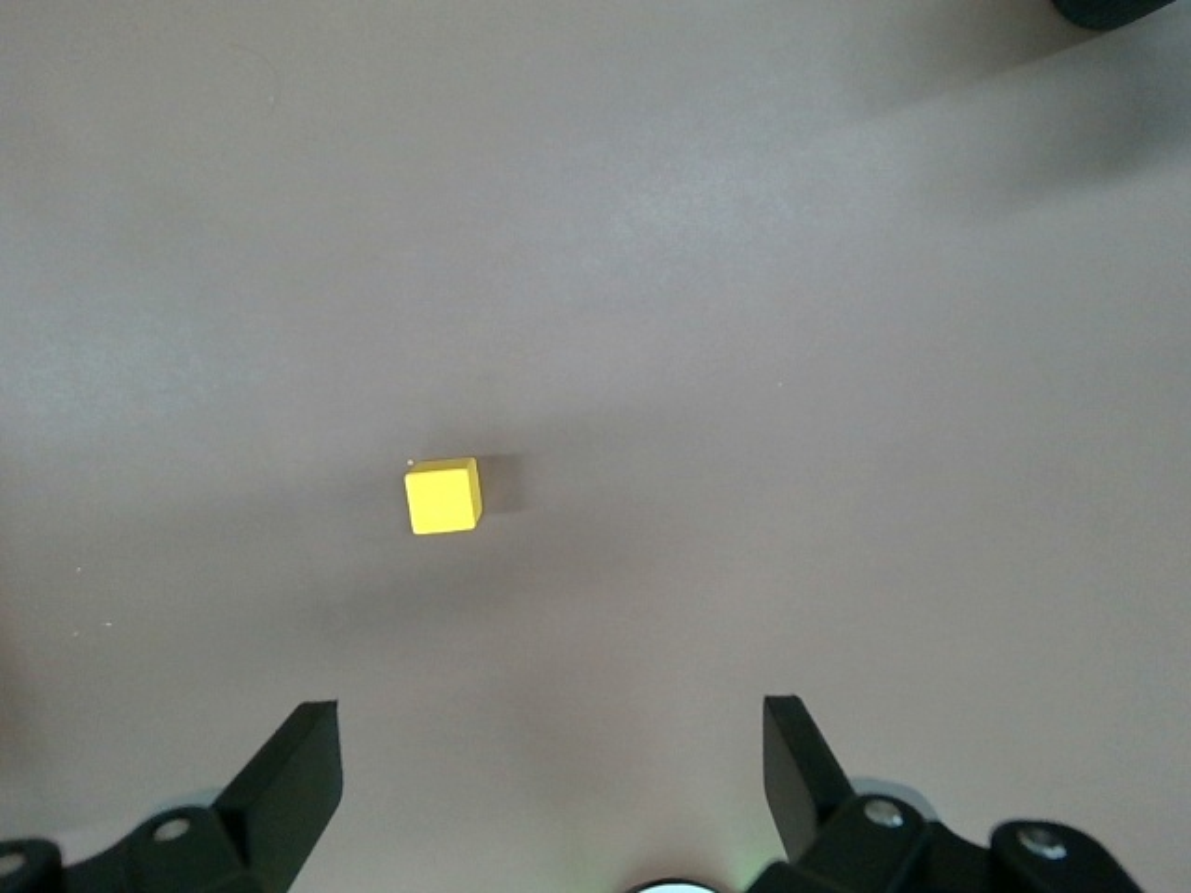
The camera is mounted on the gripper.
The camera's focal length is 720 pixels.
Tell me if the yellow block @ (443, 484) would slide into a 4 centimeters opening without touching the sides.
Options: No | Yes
No
